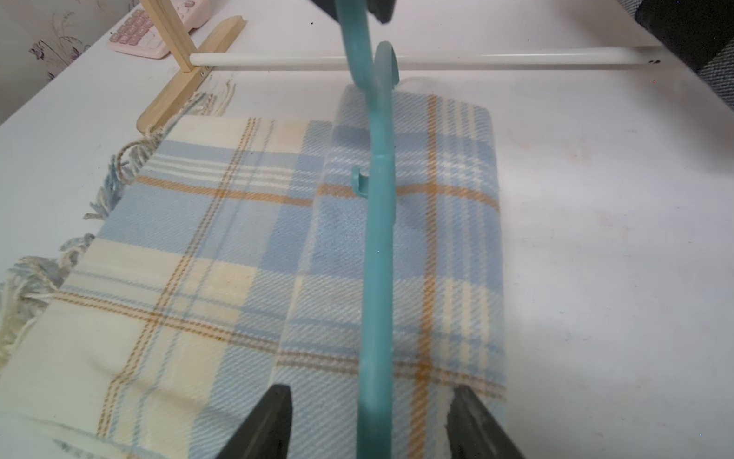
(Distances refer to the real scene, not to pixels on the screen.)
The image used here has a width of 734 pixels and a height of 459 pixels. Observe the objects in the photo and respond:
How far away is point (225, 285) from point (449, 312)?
154 mm

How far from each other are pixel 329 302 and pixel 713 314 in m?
0.213

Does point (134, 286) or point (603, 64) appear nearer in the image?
point (134, 286)

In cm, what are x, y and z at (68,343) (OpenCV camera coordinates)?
(-20.8, 7.4, 21.7)

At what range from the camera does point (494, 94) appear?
0.958 ft

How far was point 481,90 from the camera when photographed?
0.297m

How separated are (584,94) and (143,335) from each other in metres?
0.392

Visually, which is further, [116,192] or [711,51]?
[116,192]

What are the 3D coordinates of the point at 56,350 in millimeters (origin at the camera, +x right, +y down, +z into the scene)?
(-215, 78, 215)

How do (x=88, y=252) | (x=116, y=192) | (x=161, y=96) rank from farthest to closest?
(x=161, y=96), (x=116, y=192), (x=88, y=252)

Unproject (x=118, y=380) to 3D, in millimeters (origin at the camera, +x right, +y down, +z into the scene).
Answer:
(-159, 89, 199)

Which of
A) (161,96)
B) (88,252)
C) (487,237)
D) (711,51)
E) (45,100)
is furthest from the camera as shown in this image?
(45,100)

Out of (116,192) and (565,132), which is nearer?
(565,132)

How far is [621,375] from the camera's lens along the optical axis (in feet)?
0.550

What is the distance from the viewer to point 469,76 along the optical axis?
0.310 metres

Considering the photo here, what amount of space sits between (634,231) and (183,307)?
12.04 inches

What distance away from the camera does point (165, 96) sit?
34.7 centimetres

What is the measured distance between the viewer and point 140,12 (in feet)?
1.496

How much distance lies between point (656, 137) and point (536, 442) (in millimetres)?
232

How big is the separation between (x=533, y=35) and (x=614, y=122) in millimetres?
140

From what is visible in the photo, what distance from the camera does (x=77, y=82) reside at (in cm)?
42.0

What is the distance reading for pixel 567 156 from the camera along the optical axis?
24.4 centimetres

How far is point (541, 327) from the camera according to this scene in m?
0.184
